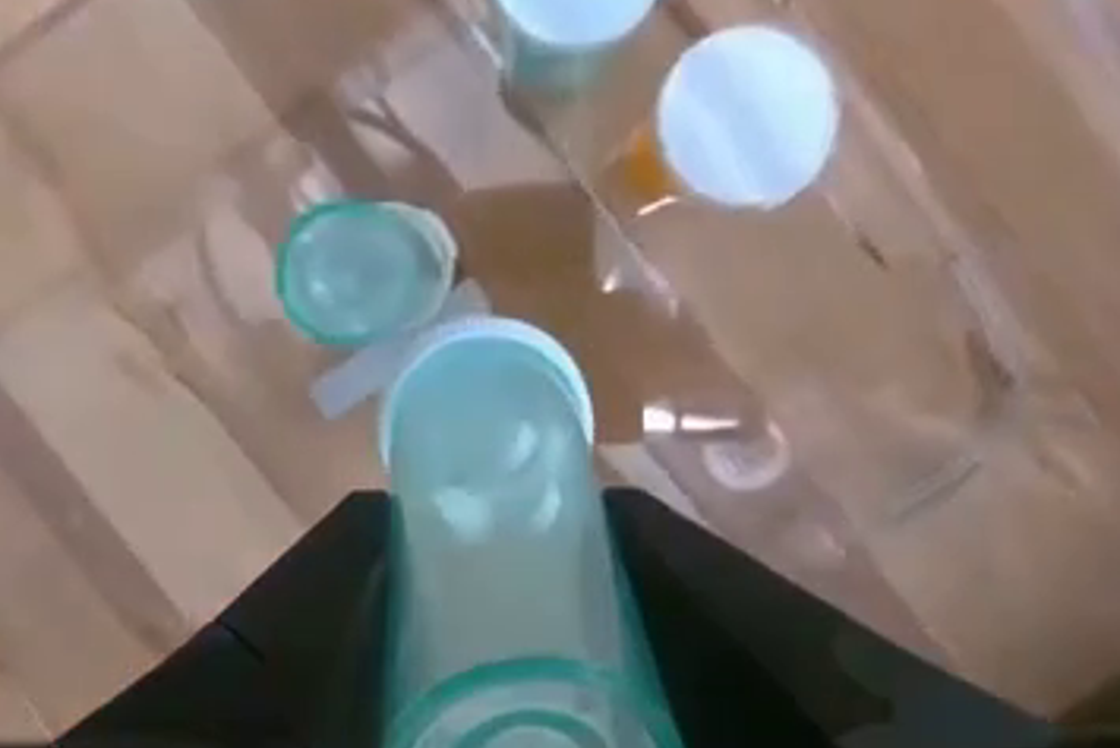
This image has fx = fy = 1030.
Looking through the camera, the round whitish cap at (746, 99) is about 6 inches away.
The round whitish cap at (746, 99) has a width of 1 inch.
